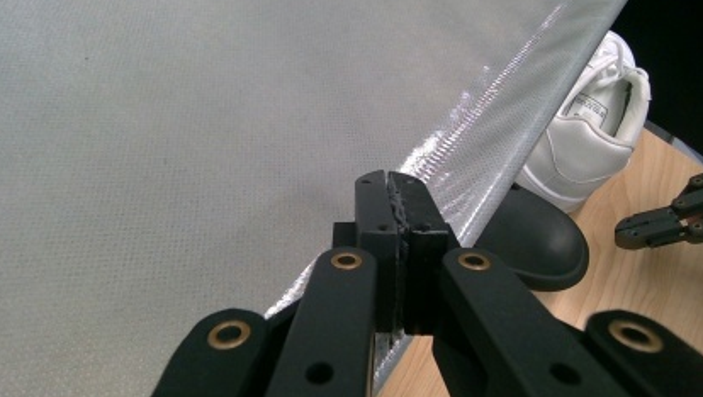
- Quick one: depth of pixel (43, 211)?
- 3.7 in, roughly.
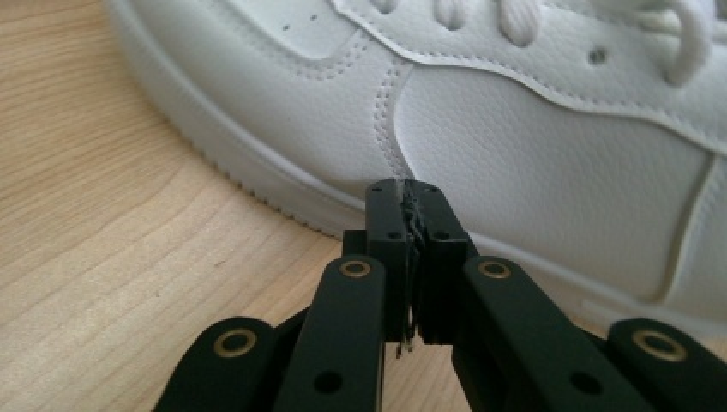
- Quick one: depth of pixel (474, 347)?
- 2.8 in, roughly.
